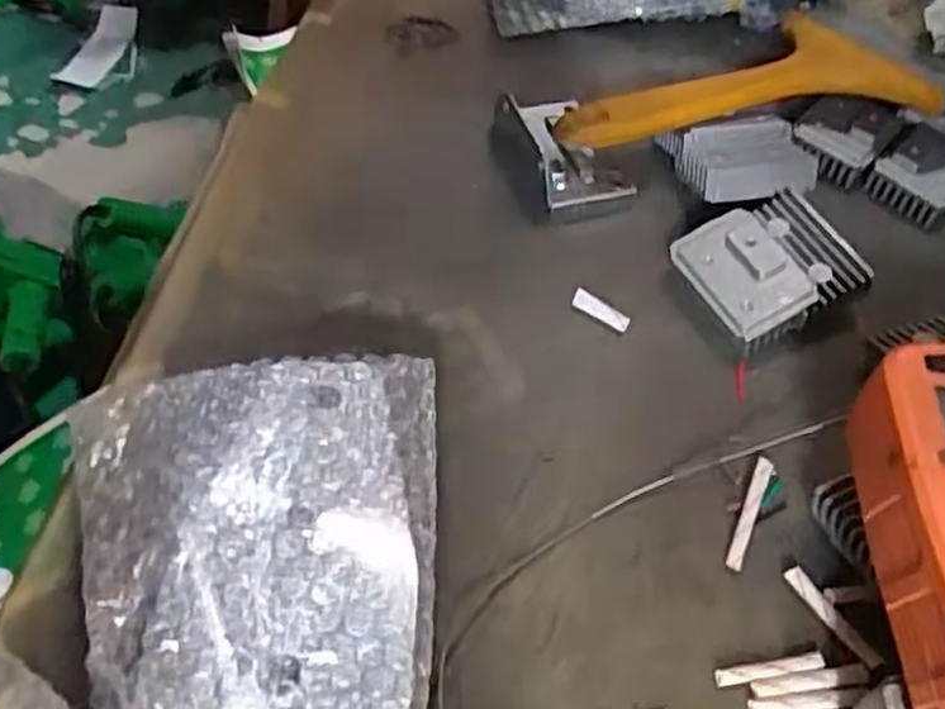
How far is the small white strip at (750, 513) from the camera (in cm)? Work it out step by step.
Opposite edges: (768, 459), (729, 570)
Actual span ≈ 3.5 cm
Span in the image = √((768 − 729)² + (570 − 459)²) = 118 px
Focal length ≈ 930 px
Depth = focal length × actual span ÷ span in the image = 930 × 3.5 ÷ 118 = 27.6 cm
